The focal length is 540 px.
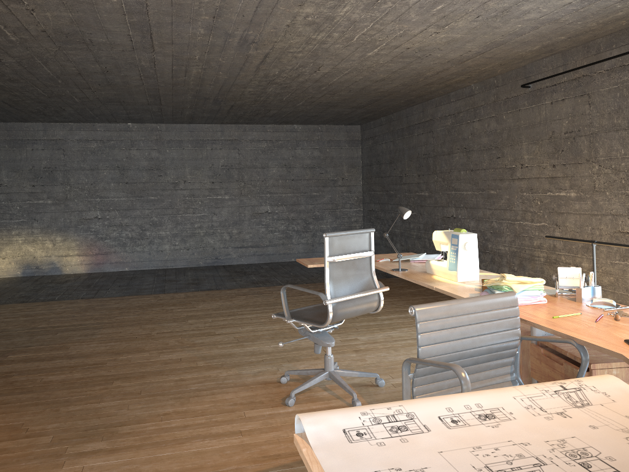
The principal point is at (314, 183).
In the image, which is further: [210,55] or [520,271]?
[520,271]

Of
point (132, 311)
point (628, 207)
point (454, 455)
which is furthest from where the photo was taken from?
point (132, 311)

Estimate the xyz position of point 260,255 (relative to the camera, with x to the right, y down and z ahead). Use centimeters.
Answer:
(-102, 136, 1015)

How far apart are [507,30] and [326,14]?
156 cm

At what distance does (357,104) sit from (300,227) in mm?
3181

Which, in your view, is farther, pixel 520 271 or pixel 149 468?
pixel 520 271

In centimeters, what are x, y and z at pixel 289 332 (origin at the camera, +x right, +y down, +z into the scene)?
(-22, 133, 482)

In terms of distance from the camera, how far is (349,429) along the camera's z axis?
3.84 feet

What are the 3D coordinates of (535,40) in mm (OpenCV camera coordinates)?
(1915, -1240, 4703)

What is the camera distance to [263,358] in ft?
13.4

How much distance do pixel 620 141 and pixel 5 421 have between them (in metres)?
4.82

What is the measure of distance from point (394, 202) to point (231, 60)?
4.72m

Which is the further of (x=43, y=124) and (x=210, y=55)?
(x=43, y=124)

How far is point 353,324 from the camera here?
16.6 feet

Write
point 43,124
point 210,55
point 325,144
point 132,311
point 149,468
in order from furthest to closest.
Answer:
point 325,144
point 43,124
point 132,311
point 210,55
point 149,468

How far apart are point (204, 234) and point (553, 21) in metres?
7.23

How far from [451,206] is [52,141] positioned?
6.71 metres

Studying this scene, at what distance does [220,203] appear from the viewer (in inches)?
393

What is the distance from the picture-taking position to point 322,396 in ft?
10.9

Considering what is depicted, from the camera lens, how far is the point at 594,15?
160 inches

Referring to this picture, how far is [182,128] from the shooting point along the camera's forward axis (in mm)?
9834

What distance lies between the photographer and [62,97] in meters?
6.90

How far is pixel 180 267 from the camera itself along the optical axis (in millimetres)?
9783
